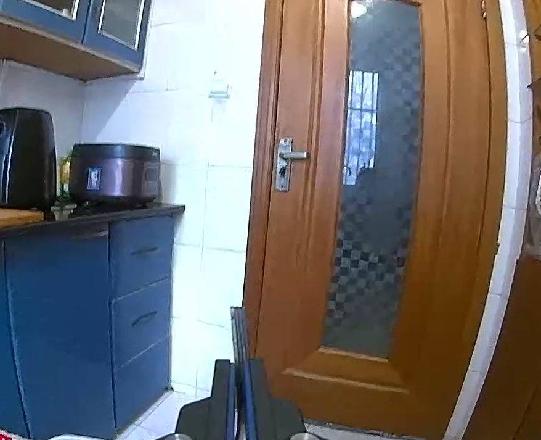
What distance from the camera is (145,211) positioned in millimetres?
1144

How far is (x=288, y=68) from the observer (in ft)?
4.15

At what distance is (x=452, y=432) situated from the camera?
116.6 centimetres

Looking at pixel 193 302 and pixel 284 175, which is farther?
pixel 193 302

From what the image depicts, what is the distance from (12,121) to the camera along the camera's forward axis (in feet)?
2.63

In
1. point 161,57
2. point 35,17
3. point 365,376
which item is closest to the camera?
point 35,17

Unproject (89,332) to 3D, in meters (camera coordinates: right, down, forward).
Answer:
(-0.505, 0.305, 0.936)

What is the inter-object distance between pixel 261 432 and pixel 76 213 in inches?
38.30

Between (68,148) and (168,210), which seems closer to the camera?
(168,210)

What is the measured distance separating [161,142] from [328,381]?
1.10 metres

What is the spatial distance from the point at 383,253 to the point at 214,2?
1.14 m

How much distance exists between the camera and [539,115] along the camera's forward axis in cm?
93.4

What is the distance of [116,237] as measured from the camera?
1.04 m

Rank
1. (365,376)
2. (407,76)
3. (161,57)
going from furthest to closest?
(161,57) > (365,376) > (407,76)

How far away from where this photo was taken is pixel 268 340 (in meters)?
1.35

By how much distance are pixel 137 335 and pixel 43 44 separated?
1.03m

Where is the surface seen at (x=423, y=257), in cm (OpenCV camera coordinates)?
(51.7, 11.4, 120.4)

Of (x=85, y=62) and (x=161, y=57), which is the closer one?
(x=85, y=62)

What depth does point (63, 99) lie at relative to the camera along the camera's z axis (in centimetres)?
134.4

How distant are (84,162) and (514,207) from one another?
1.44 m

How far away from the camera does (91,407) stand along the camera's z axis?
3.090 ft

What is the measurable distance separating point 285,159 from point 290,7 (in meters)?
0.58

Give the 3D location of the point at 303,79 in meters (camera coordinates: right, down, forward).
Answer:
(0.121, -0.493, 1.257)
